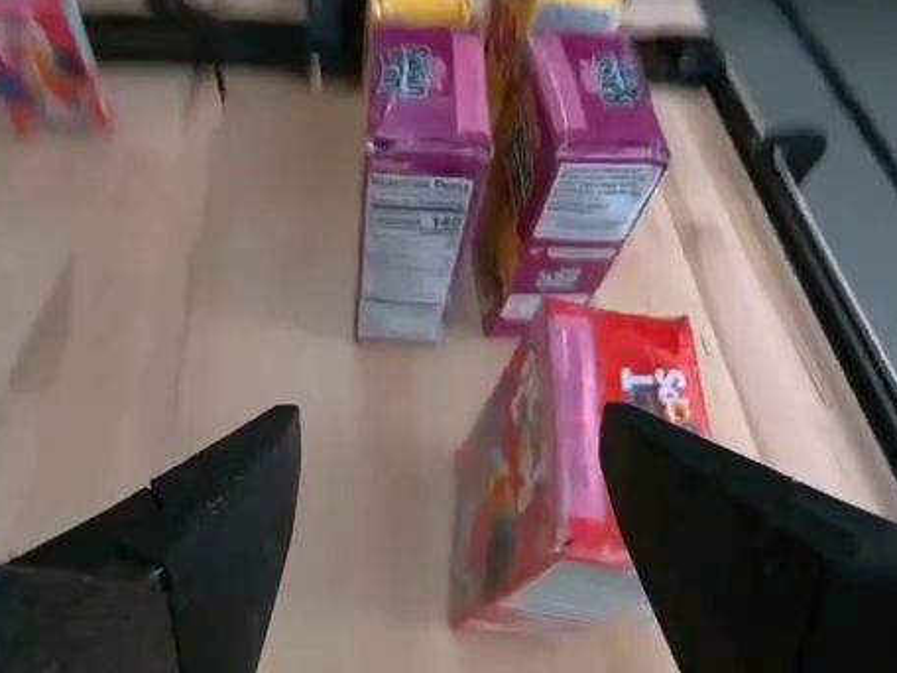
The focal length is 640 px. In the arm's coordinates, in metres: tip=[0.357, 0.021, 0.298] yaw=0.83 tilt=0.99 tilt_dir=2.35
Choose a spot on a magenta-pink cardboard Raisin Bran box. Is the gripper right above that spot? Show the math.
Magenta-pink cardboard Raisin Bran box: pixel (427, 160)
Going straight down, the gripper lands at: (388, 616)
Offset right in the picture ≈ 0.005 m
Offset up in the picture ≈ 0.117 m
Picture right, in the arm's axes = (cos(yaw), sin(yaw)) = (cos(0.83), sin(0.83)) = (0.675, 0.738)
Picture up, in the arm's axes = (-sin(yaw), cos(yaw)) = (-0.738, 0.675)
Move = offset right * picture right + offset up * picture up = 0.005 * (0.675, 0.738) + 0.117 * (-0.738, 0.675) = (-0.083, 0.083) m
New position = tip + move = (0.357, 0.021) + (-0.083, 0.083) = (0.274, 0.104) m
Length of the move = sqrt((-0.083)^2 + 0.083^2) = 0.117 m
Lined up (within 0.02 m)? 0.117 >= 0.02, so no
